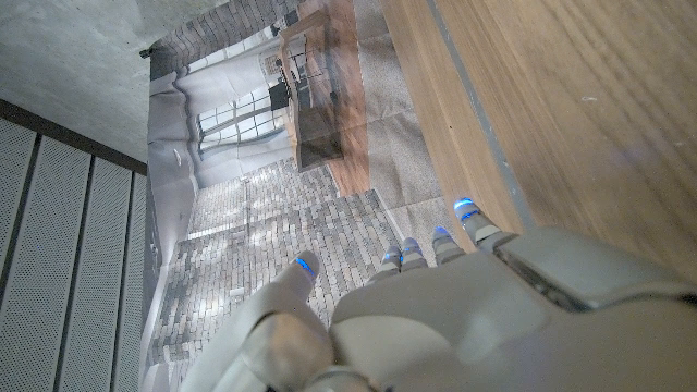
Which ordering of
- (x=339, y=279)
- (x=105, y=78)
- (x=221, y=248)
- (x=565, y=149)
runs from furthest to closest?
1. (x=105, y=78)
2. (x=221, y=248)
3. (x=339, y=279)
4. (x=565, y=149)

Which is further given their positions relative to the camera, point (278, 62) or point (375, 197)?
point (278, 62)

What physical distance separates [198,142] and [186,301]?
1.389 feet

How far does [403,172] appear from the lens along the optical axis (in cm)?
55.3

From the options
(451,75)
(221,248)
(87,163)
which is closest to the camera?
(451,75)

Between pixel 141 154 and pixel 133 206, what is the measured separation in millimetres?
294

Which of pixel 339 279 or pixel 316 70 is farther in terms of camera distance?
pixel 316 70

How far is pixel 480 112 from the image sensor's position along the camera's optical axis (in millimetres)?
240

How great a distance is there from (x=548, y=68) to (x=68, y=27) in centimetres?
138.7

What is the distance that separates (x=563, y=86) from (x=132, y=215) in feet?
6.041

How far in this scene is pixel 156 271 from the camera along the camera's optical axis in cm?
67.4

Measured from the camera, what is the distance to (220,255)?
633 millimetres

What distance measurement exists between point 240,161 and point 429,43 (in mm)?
544

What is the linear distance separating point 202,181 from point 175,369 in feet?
1.479

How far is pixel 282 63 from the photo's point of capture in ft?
2.279

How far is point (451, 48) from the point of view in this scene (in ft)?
0.896

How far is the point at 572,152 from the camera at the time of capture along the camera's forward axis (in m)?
0.140

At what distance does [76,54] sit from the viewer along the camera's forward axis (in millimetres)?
920

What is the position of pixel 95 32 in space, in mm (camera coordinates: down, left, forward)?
(-579, 911, 865)

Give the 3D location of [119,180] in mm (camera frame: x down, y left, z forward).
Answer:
(-145, 1302, 1364)

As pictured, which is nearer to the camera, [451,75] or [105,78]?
[451,75]

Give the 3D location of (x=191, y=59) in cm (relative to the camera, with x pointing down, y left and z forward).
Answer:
(-48.4, 56.1, 85.4)

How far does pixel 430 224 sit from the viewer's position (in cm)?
50.7
